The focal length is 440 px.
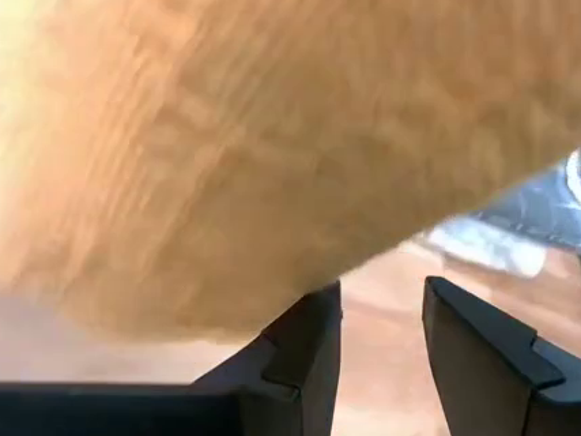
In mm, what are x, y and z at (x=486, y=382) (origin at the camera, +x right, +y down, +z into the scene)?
(30, 25, 65)

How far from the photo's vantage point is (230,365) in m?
0.06

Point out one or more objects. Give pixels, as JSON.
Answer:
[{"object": "towel", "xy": [297, 132]}]

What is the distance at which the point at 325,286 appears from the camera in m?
0.09

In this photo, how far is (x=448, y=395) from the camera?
0.08 metres

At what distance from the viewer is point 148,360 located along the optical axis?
0.488 ft

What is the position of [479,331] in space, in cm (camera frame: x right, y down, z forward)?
(3.1, 1.9, 6.9)

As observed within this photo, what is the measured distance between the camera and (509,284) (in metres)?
0.31

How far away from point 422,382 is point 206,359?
120mm

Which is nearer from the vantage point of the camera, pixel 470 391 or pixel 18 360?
pixel 470 391

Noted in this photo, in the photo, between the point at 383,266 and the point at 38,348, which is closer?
the point at 38,348

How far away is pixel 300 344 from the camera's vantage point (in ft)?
0.23

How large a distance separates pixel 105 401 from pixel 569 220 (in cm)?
31.2

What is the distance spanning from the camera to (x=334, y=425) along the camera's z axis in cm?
17.9

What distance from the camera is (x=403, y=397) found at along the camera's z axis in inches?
8.26

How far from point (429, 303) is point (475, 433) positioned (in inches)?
1.12

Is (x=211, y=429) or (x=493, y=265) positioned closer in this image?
(x=211, y=429)

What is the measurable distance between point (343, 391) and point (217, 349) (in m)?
0.06
